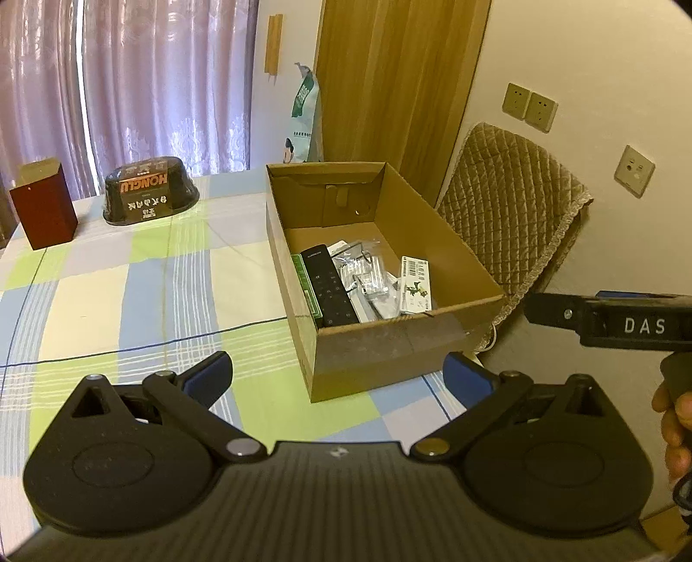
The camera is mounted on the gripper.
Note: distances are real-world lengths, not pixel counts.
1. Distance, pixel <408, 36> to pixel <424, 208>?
538 mm
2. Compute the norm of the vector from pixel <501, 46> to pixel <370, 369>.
917 mm
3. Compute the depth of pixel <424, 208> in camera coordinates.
445 mm
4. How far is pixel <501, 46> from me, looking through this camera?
652 mm
